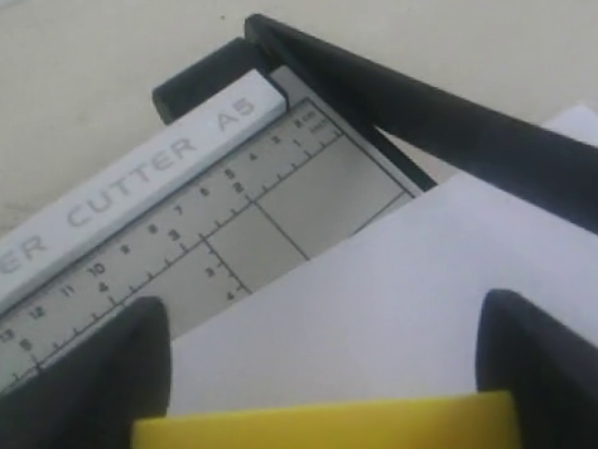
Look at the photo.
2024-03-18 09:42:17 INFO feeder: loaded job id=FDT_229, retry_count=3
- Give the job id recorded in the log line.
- FDT_229
- So how far away from us is the paper at column 429, row 264 in this picture, in inches?
- It's 7.6 in away.
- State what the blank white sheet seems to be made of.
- paper
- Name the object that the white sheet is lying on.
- a paper cutter
- Tell me: the spot at pixel column 351, row 77 or the spot at pixel column 120, row 112, which is nearer the camera?
- Pretty sure it's the spot at pixel column 351, row 77.
- Camera-to-cutter blade at column 492, row 150 range, in inches?
- Roughly 6.5 in from the viewpoint.
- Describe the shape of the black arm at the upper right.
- long, straight and narrow
